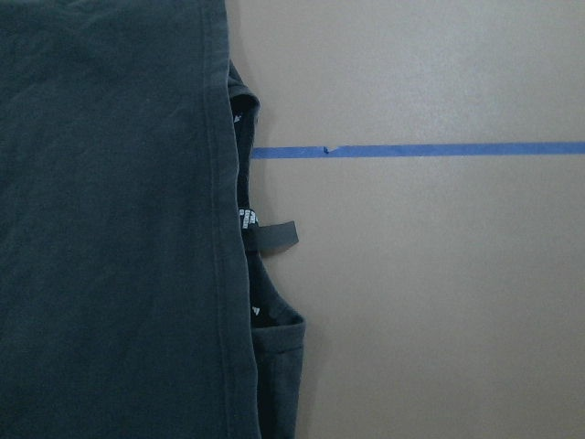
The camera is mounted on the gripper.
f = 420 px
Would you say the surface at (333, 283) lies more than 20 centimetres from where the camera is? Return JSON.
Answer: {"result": true}
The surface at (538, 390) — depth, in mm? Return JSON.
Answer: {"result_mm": 259}
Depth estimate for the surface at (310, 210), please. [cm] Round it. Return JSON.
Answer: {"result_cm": 31}
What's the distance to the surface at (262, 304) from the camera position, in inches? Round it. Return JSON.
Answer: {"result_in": 12}
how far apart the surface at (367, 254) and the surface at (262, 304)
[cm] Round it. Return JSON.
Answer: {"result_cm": 8}
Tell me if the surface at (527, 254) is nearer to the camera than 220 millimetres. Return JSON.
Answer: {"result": false}
